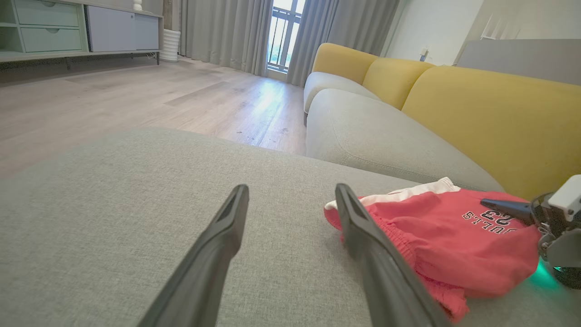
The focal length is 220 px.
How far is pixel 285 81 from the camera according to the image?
350.0 cm

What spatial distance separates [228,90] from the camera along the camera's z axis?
2.213 meters

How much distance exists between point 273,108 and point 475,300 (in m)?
1.982

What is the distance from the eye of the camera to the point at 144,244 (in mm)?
177

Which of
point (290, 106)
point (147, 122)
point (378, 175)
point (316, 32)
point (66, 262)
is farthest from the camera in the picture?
point (316, 32)

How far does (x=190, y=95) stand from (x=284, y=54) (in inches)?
86.38

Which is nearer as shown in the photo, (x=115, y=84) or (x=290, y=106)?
(x=115, y=84)

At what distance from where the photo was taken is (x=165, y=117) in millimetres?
1294

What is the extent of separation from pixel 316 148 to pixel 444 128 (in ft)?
2.303

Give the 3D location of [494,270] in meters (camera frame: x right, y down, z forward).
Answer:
(0.181, 0.086, 0.188)

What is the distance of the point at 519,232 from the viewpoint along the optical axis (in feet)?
0.762

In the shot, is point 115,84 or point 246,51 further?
point 246,51

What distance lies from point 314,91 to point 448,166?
1258 millimetres

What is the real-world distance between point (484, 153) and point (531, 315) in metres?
0.801

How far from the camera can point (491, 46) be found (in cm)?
123.6

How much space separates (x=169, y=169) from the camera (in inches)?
10.81

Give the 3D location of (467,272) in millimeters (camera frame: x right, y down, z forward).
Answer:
(139, 78, 168)

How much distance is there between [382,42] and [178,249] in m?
3.798

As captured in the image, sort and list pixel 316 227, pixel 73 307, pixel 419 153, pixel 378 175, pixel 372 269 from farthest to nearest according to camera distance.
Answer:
pixel 419 153, pixel 378 175, pixel 316 227, pixel 73 307, pixel 372 269

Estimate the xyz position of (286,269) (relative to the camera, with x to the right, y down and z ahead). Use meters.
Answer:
(-0.003, 0.081, 0.185)

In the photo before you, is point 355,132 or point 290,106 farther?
point 290,106

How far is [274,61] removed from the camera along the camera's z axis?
11.507 ft

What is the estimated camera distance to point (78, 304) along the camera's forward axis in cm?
13.2
